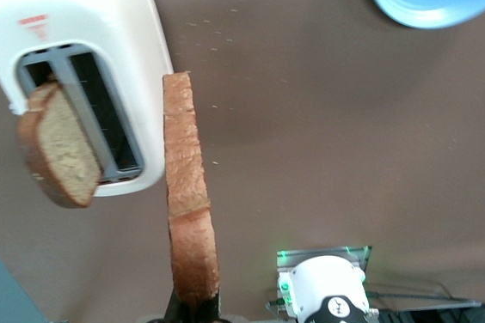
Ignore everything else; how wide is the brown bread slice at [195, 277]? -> Somewhere near 1.5 centimetres.
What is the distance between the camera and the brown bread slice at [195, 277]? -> It's about 12.9 centimetres away.
